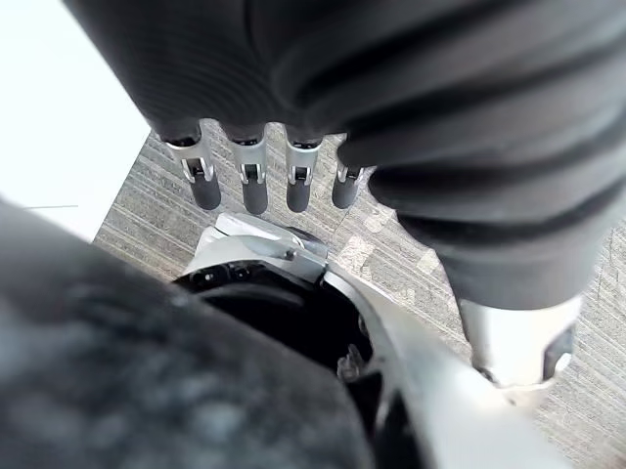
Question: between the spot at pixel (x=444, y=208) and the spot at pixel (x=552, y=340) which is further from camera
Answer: The spot at pixel (x=552, y=340).

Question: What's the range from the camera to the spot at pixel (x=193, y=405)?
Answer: 1.6 inches.

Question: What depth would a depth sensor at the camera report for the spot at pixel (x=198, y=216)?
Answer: 29.4 inches.

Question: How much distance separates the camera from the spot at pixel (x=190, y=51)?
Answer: 2.4 inches.

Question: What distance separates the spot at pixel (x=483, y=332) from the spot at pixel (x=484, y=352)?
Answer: 0.4 inches.

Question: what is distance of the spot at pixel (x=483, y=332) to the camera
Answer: 3.3 inches.

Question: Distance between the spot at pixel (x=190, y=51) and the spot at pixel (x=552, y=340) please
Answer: 4.8 inches.

